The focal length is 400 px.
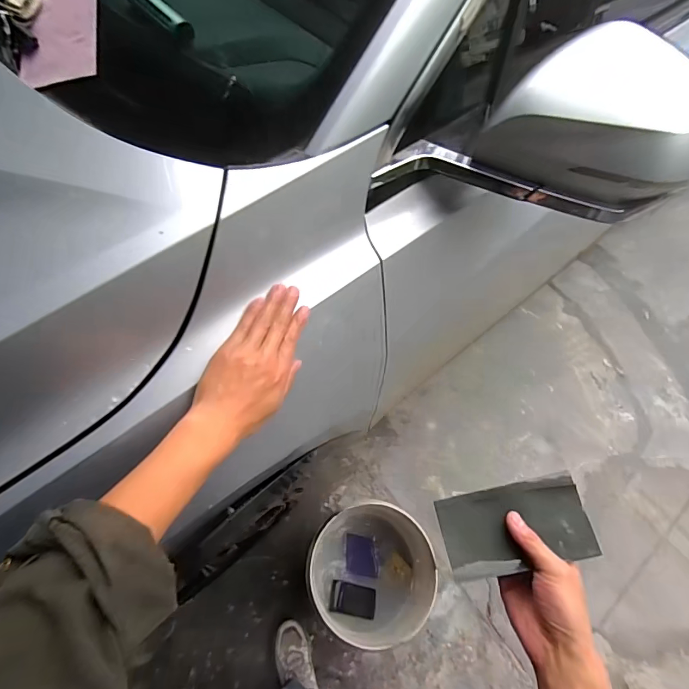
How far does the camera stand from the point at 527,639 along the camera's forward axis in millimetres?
370

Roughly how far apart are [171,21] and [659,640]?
196.0 centimetres

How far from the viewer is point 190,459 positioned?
35.9cm

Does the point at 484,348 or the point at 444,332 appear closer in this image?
the point at 444,332

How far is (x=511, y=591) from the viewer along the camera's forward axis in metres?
0.41

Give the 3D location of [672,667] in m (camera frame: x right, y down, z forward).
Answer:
(1.013, 0.998, 1.247)

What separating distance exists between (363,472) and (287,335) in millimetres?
1122

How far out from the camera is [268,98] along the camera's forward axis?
444mm

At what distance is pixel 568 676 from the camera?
339 millimetres

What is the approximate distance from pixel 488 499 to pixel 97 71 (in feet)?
2.27

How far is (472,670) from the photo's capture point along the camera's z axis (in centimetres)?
120.3

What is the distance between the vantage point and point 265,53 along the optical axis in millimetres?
491

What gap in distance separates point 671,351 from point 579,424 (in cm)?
62.9

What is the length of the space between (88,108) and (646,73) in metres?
0.65

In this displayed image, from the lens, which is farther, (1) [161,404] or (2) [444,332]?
(2) [444,332]

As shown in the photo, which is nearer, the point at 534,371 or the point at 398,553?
the point at 398,553

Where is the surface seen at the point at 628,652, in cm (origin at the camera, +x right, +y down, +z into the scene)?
(88.7, 96.2, 125.9)

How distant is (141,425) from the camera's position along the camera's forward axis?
0.41m

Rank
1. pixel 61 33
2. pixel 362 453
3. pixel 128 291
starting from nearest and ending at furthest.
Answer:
1. pixel 128 291
2. pixel 61 33
3. pixel 362 453

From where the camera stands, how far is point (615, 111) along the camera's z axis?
0.42 meters

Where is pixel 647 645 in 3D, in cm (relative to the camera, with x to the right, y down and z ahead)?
(95.3, 94.8, 127.1)

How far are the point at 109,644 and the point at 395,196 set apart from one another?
19.73 inches

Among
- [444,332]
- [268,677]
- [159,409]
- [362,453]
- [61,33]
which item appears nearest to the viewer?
[159,409]
